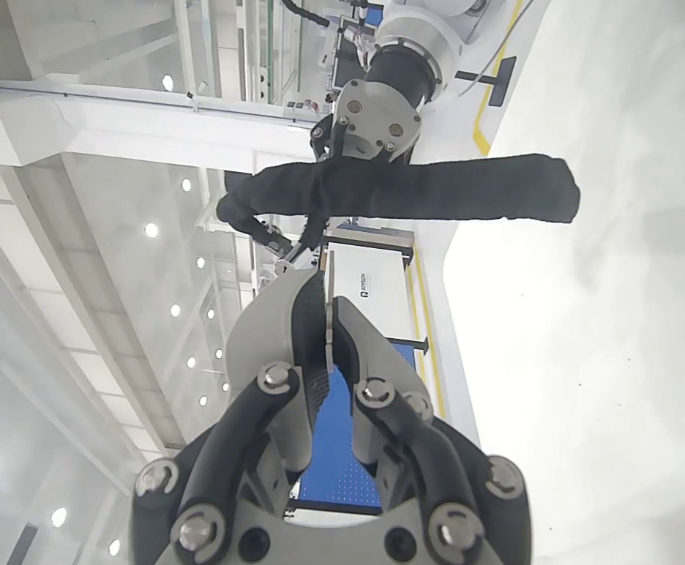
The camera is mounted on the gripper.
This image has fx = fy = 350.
Prompt: Verify: the spot at pixel (472, 238) has smaller depth from the camera than the key near (330, 326). Answer yes or no.
Response: No.

Prompt: what is distance of the spot at pixel (83, 542) to the camera
(Unit: metres)
Response: It's 4.66 meters away.

Prompt: How far off is the key near (330, 326) from the spot at pixel (77, 159) in metres?
Response: 5.43 meters or so.

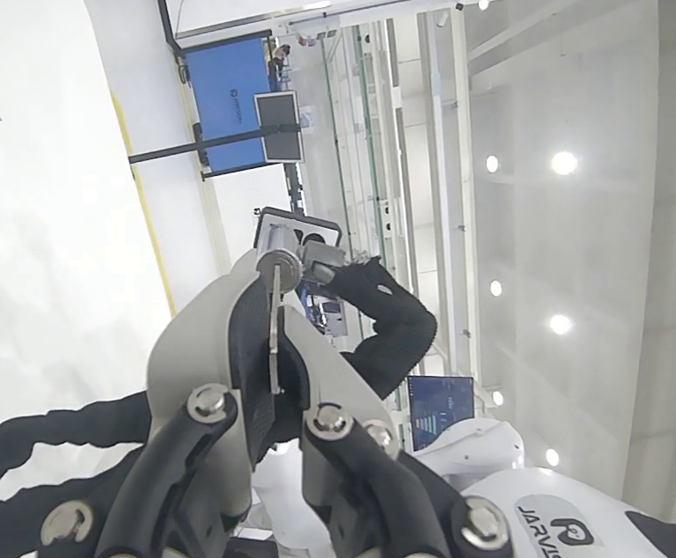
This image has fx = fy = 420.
Prompt: Verify: the spot at pixel (584, 459) has smaller depth from the camera than the flat silver key near (275, 341). Answer yes or no.
Response: No.

Prompt: what is distance of the spot at pixel (21, 403) to the camera
(Unit: metres)
Response: It's 0.32 meters away.

Prompt: How far off is the flat silver key near (275, 341) from the spot at pixel (21, 403) in metres?
Response: 0.34 meters or so.

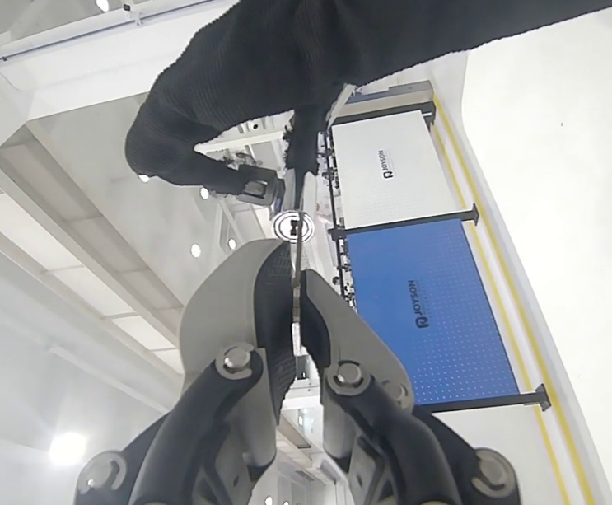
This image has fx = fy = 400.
Prompt: Verify: the spot at pixel (28, 320) has smaller depth from the camera than the spot at pixel (184, 88). Answer yes or no.
Response: No.

Prompt: what is distance of the spot at pixel (504, 351) to the camera
(Unit: metres)
Response: It's 2.65 meters away.

Prompt: How far off is the spot at pixel (125, 53) from the spot at pixel (184, 88) in metres?
Response: 4.95 meters or so.

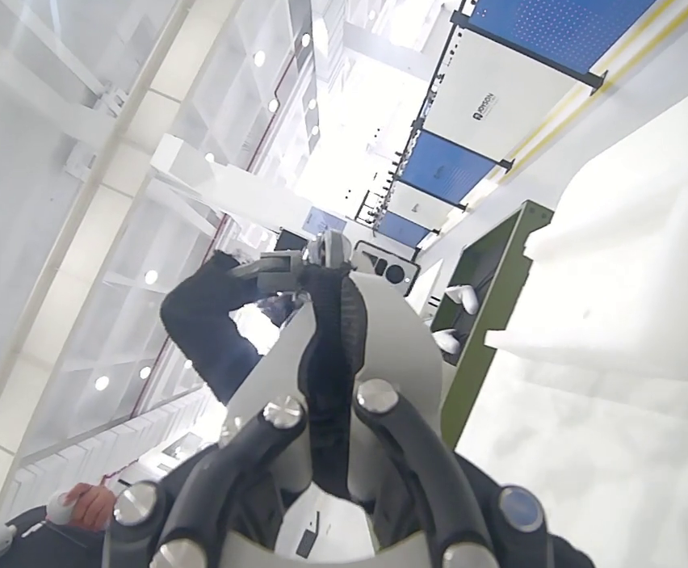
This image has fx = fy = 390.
Prompt: Verify: the white foam block near (663, 280) has smaller depth from the camera than the spot at pixel (184, 34). Answer yes or no.
Response: Yes.

Prompt: what is distance of the spot at pixel (640, 255) to the camera
(Unit: metres)
Response: It's 0.35 meters away.

Prompt: How far off is the spot at pixel (505, 296) from the white foam block near (663, 280) in metres?
Response: 0.47 meters or so.

